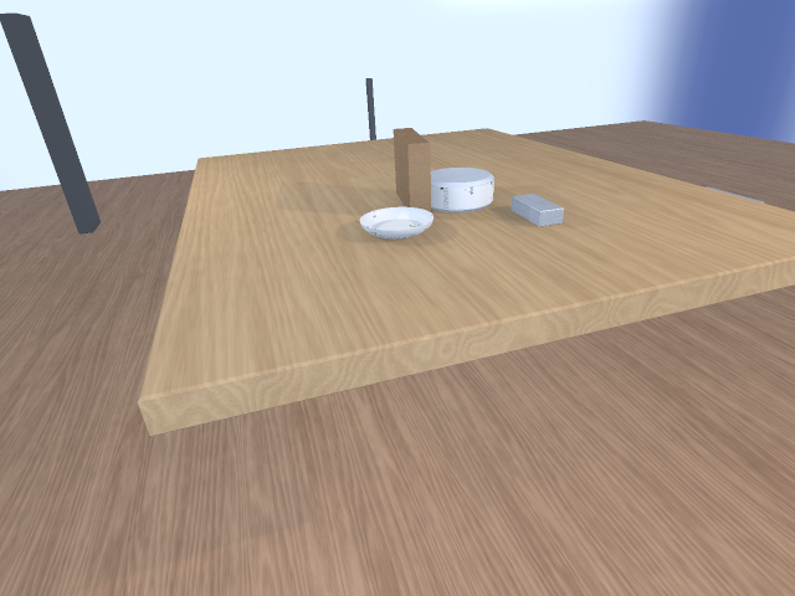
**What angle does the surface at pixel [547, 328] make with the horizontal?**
90°

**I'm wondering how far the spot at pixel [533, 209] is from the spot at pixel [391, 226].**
5.9 in

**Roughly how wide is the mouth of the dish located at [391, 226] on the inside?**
2.9 in

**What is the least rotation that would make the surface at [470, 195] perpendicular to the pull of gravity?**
90°

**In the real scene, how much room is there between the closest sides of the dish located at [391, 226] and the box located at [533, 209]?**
4.0 in

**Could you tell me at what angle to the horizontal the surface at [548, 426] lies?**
0°

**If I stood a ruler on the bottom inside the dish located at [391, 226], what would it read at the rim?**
0.4 in

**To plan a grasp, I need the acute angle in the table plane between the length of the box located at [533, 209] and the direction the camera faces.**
14°

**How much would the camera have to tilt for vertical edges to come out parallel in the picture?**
27°

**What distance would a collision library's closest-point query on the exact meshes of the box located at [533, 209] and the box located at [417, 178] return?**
3.7 in

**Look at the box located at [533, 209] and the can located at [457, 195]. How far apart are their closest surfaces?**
1.1 in

